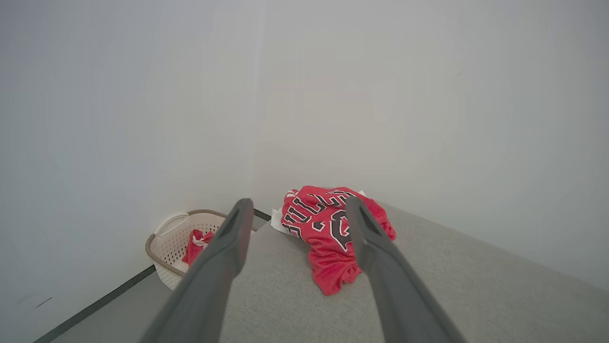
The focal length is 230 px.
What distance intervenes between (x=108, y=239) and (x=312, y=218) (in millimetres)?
516

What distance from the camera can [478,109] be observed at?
21.74 inches

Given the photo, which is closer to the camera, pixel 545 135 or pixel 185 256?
pixel 545 135

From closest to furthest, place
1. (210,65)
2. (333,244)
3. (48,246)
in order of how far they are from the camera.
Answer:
1. (333,244)
2. (48,246)
3. (210,65)

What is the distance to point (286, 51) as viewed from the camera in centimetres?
73.4

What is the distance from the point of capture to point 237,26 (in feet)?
2.224

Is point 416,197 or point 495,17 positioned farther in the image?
point 416,197

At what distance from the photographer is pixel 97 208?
1.664 feet

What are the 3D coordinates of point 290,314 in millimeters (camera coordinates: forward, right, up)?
(302, -17, -194)

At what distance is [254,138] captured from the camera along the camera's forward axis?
2.958 ft

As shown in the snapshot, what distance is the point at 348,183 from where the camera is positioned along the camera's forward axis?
30.38 inches

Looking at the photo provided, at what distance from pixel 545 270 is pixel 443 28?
1.809ft

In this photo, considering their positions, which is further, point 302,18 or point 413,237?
point 302,18

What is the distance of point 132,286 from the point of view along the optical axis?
640 mm

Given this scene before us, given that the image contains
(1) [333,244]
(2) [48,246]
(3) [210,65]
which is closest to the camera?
(1) [333,244]

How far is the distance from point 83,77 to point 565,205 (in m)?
1.083

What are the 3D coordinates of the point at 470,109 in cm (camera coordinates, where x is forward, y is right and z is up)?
(56.1, 40.5, 13.5)

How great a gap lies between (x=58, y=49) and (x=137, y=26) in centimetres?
14.9

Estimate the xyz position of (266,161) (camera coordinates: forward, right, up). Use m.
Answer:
(0.907, -0.146, 0.015)

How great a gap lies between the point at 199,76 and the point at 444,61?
62.6 cm

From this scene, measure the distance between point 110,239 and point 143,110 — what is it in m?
0.321

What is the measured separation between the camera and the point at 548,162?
1.718 feet

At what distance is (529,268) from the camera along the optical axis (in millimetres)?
425
